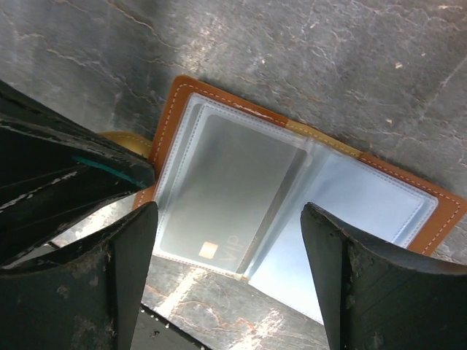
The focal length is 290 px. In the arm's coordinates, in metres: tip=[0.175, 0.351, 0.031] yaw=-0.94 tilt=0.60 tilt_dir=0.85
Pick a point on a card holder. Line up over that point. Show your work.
Card holder: pixel (241, 168)
Where the gripper would land: (230, 202)
Error right in the image ≈ 0.006 m
Error up in the image ≈ 0.019 m
Image right, in the arm's axes = (cos(yaw), sin(yaw)) = (cos(-0.94), sin(-0.94)) = (0.590, -0.808)
Image up, in the arm's axes = (-sin(yaw), cos(yaw)) = (0.808, 0.590)
Move = error right × image right + error up × image up = 0.006 × (0.590, -0.808) + 0.019 × (0.808, 0.590) = (0.019, 0.006) m
Target = tip + move = (0.175, 0.351) + (0.019, 0.006) = (0.194, 0.357) m
Distance to move = √(0.019² + 0.006²) = 0.01992 m
Lined up to begin with (within 0.02 m)? 0.01992 < 0.02, so yes
